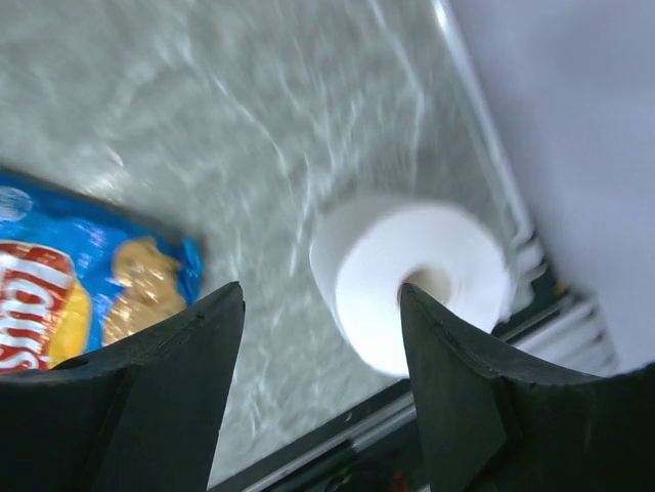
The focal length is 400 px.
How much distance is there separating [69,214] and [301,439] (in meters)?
0.267

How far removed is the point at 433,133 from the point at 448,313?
0.254m

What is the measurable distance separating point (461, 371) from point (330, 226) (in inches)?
9.49

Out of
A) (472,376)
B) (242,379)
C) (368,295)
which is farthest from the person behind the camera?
(242,379)

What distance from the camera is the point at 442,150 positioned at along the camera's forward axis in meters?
0.338

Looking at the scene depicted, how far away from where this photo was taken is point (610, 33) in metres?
0.239

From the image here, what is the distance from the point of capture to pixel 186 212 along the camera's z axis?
12.01 inches

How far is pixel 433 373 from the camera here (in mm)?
99

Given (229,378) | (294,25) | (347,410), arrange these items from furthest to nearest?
(347,410) > (294,25) > (229,378)

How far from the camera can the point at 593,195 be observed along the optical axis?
1.056ft

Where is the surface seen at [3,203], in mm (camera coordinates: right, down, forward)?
(-210, -26, 252)

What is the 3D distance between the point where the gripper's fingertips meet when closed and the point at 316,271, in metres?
0.171

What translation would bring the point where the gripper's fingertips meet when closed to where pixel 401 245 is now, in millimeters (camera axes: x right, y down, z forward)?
(45, -17, 89)

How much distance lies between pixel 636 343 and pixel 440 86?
299mm

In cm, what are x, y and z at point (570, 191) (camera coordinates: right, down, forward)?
(20.2, -4.5, 34.3)

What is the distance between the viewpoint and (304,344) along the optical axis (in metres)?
0.347

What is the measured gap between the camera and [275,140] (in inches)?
12.14

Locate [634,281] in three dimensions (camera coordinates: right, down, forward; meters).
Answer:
(0.249, 0.031, 0.332)

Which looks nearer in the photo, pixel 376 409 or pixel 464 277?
pixel 464 277

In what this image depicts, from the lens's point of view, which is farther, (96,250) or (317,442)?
(317,442)

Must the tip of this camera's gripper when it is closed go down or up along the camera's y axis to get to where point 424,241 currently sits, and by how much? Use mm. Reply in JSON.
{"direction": "up", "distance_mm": 20}

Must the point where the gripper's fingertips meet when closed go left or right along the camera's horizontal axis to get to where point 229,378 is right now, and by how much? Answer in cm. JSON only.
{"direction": "left", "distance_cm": 2.9}

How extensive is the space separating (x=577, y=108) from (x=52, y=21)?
36.7cm

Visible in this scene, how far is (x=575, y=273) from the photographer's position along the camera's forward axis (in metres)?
0.398

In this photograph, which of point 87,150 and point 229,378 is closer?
point 229,378

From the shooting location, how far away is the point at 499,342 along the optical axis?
90mm

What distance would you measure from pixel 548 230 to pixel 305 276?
0.246 meters
